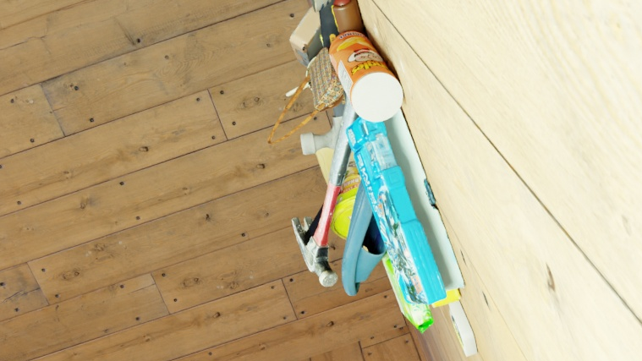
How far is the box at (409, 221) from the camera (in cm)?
98.9
